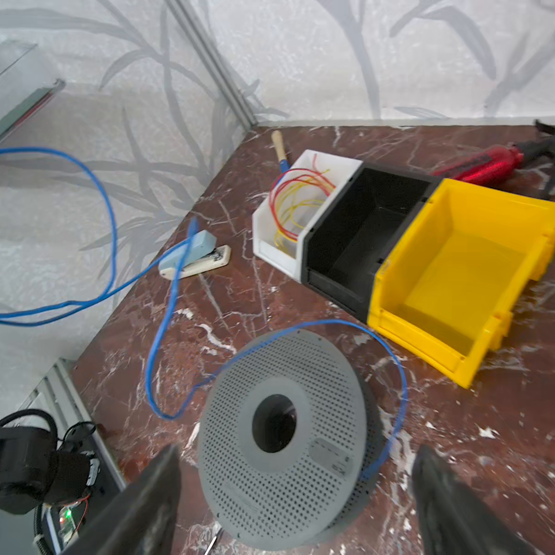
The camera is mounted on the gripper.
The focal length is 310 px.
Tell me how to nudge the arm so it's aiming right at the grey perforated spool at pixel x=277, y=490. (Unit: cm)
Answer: 1.1 to the left, 21.2 down
